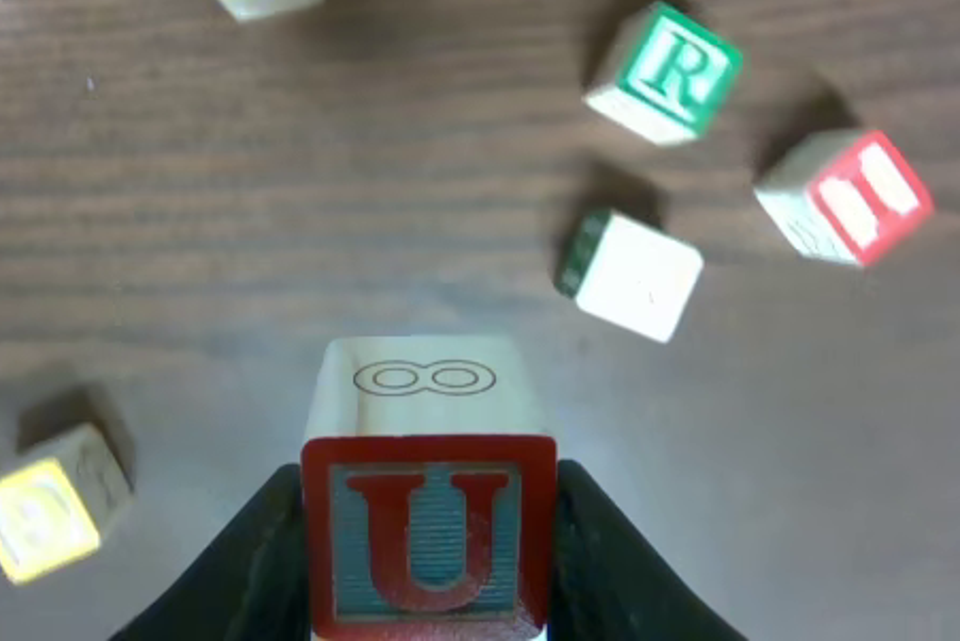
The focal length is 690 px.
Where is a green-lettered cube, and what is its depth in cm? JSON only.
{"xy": [673, 64], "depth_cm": 19.8}
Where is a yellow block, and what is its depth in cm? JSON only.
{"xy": [30, 514], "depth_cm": 20.4}
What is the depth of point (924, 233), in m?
0.241
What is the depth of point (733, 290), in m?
0.240
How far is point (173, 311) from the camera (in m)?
0.230
